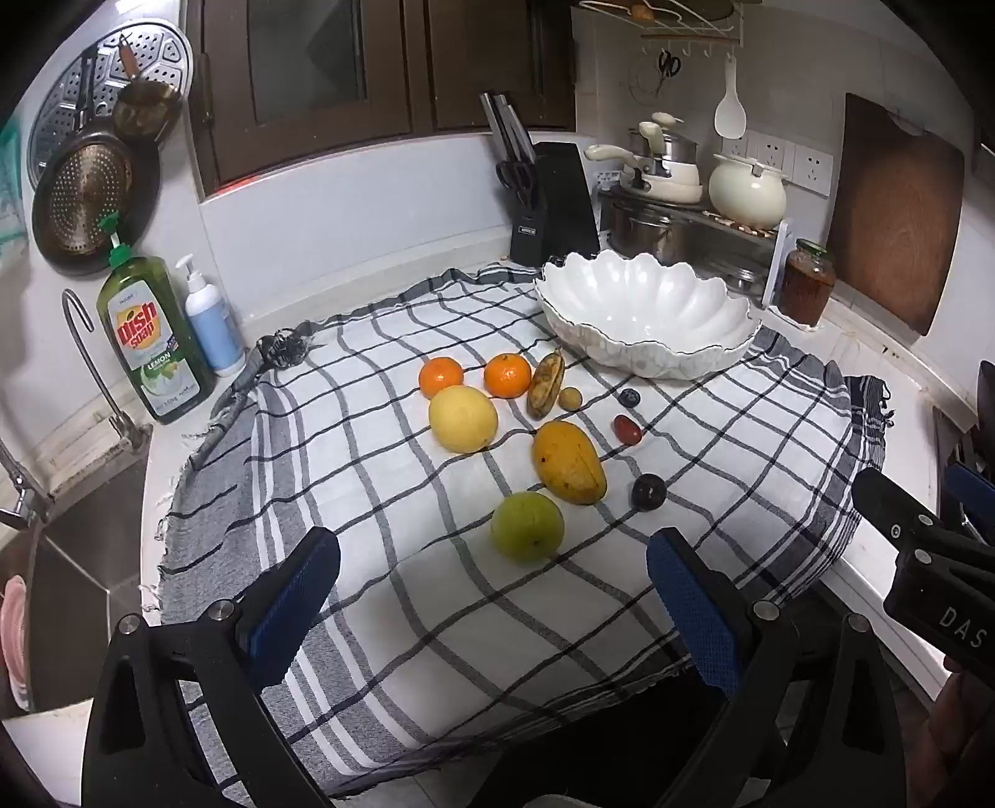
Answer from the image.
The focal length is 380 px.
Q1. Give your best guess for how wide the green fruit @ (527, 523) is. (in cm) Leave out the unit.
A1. 4.8

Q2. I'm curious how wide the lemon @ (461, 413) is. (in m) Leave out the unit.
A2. 0.054

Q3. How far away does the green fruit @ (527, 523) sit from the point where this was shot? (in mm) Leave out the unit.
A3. 236

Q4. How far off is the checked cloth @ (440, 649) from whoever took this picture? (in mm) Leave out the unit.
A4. 210

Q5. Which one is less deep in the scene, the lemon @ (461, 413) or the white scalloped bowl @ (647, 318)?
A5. lemon

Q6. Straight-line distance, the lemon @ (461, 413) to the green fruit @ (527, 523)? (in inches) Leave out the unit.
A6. 4.3

